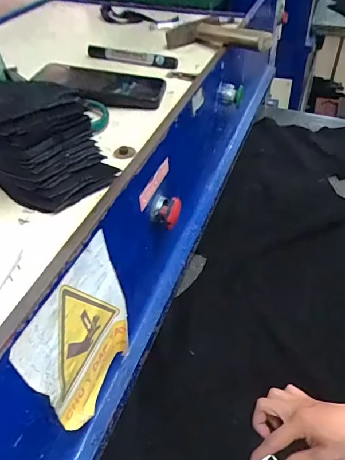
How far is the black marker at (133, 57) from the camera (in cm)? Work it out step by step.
Edges: (87, 51), (178, 64)
True size across the line of sight ≈ 13.7 cm
Size in pixels = √((178 − 87)² + (64 − 51)²) = 92 px
Focal length ≈ 360 px
Distance = focal length × true size ÷ size in pixels = 360 × 13.7 ÷ 92 = 53.6 cm
